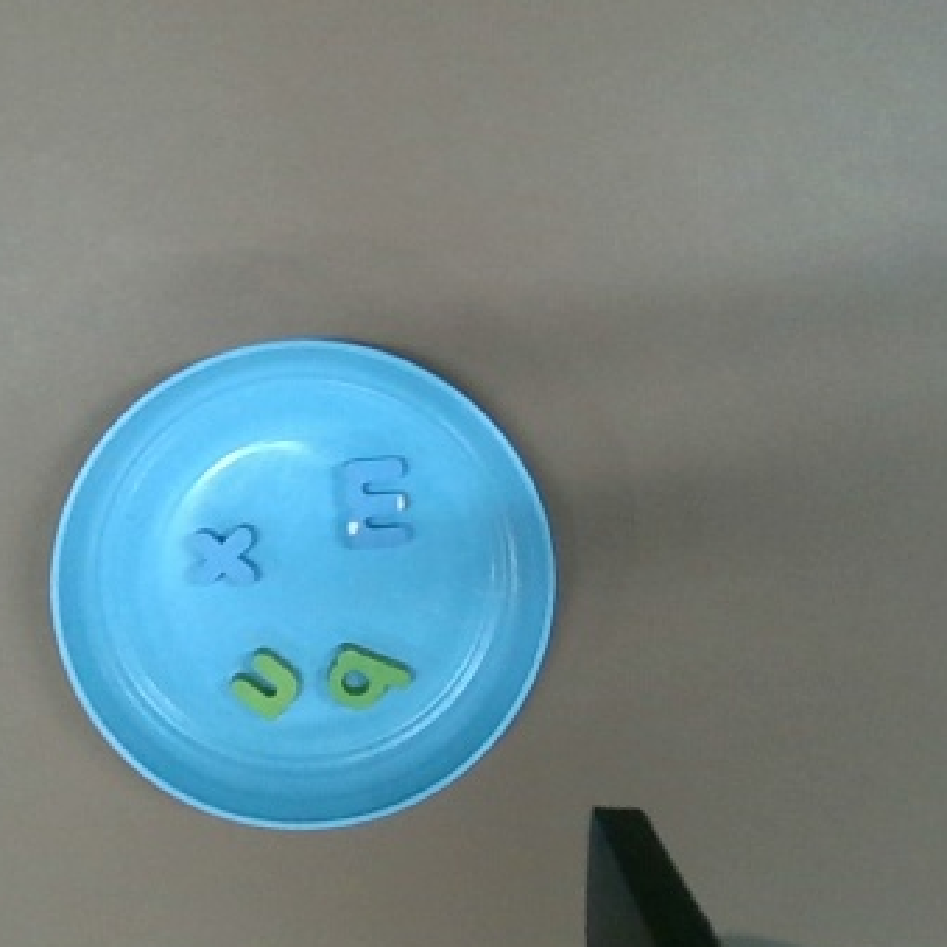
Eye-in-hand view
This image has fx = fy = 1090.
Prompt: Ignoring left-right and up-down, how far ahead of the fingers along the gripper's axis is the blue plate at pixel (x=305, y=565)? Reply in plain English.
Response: The blue plate at pixel (x=305, y=565) lies ahead of the gripper tips, along the gripper axis, by 28.8 centimetres.

